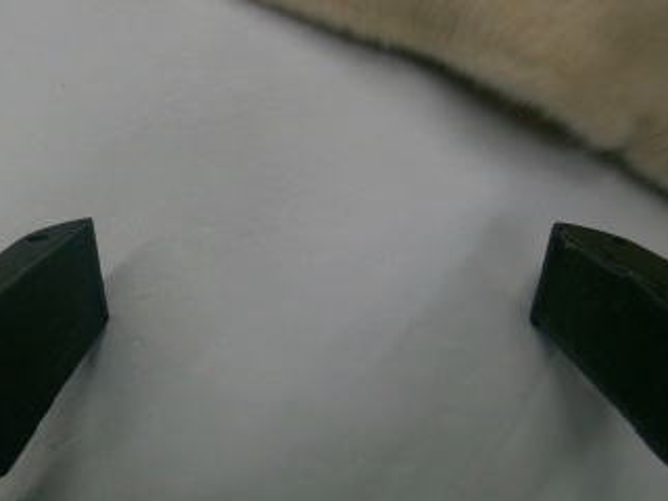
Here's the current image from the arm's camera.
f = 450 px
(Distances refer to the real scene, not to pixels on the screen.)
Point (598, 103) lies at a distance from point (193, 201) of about 0.10 m.
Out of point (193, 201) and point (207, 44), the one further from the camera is point (207, 44).
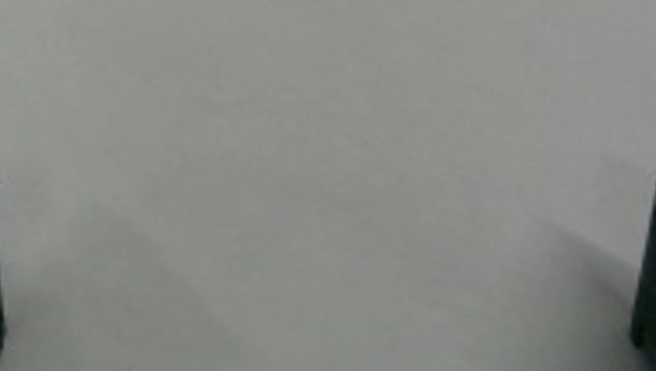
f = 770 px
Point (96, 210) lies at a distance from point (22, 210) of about 0.01 m.
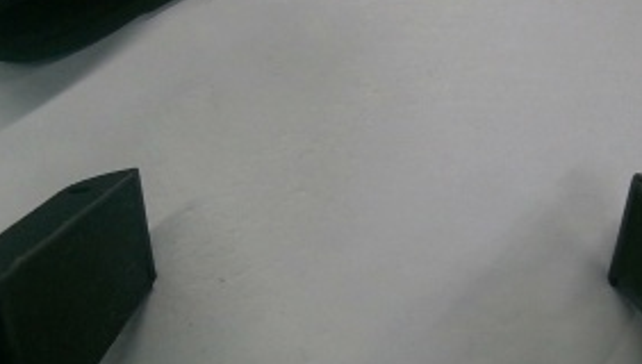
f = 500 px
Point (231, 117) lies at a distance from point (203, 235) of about 0.03 m.
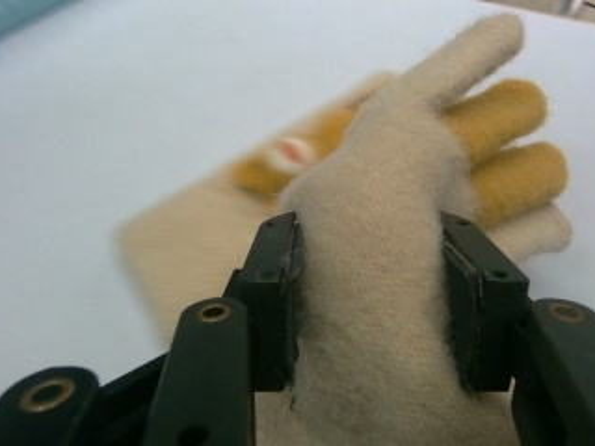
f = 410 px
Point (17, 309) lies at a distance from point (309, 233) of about 0.18 m.
